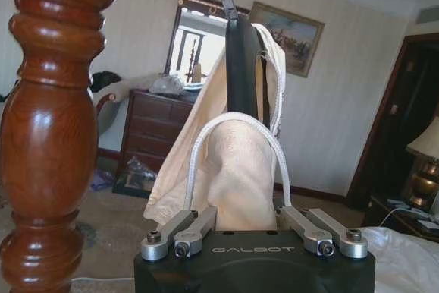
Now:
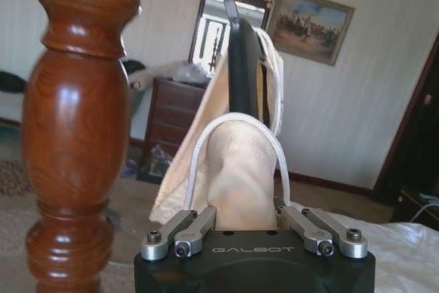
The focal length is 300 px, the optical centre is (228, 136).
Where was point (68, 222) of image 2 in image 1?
[40, 231]
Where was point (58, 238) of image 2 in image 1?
[30, 246]
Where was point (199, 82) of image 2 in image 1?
[175, 93]
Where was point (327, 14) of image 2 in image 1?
[298, 28]
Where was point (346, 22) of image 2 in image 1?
[317, 36]
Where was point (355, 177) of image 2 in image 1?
[330, 184]
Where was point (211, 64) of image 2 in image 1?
[188, 75]
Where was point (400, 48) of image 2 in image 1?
[367, 61]
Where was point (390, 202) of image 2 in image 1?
[361, 207]
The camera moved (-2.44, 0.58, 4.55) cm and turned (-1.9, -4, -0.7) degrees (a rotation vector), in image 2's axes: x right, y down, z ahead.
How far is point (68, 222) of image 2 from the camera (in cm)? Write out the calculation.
Same point in image 1: (40, 231)
Lens distortion: small
Without the rotation = (40, 231) rotated by (1.9, 4, 0.7) degrees = (69, 215)
Shift in y = 215 - 222 = -7 px, too small to triangulate
Depth ≈ 25.5 cm
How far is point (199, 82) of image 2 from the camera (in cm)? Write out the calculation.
Same point in image 1: (175, 93)
Lens distortion: small
Without the rotation = (175, 93) rotated by (1.9, 4, 0.7) degrees = (197, 83)
Shift in x = 197 - 199 = -2 px, too small to triangulate
Depth ≈ 284.7 cm
